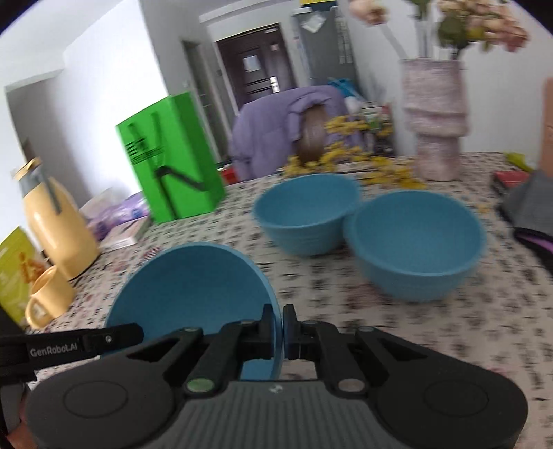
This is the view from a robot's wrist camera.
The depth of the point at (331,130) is 39 cm.
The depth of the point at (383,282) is 22 cm.
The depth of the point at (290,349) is 9 cm.
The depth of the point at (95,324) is 35 cm.
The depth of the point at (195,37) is 286 cm.
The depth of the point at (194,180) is 53 cm.
